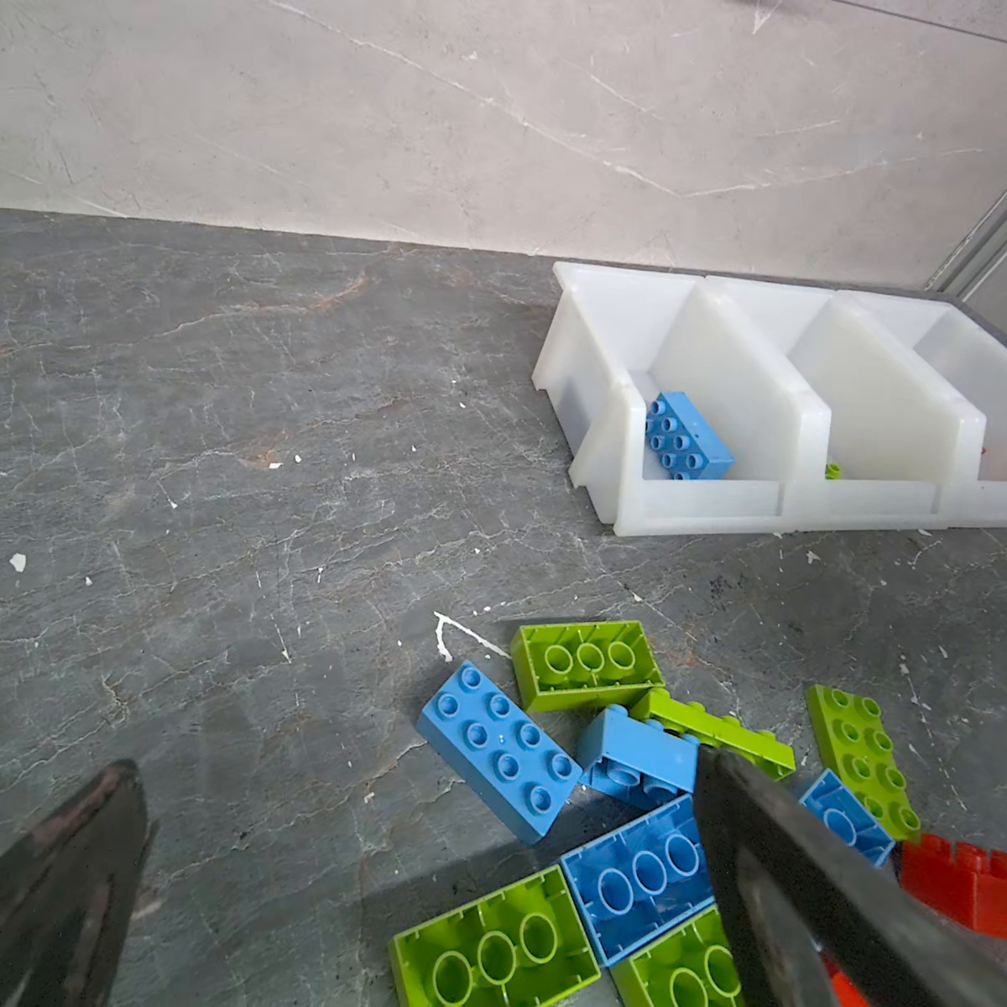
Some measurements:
Q1. If the gripper were lined up over the blue brick at column 515, row 767 but meant to reach the narrow lime green lego at column 857, row 746, which way should it shift in the image, left or right?
(A) left (B) right
A1. B

Q2. In a pixel editor, which arrow, right or left, would you hold to drag a marker placed on the green brick at column 504, row 952 over to the narrow lime green lego at column 857, row 746?
(A) left (B) right
A2. B

Q3. If a waterline drawn on the image rose steadily from its bottom edge, which of the narrow lime green lego at column 857, row 746 or the green brick at column 504, row 952 would it reach first?
(A) the narrow lime green lego (B) the green brick
A3. B

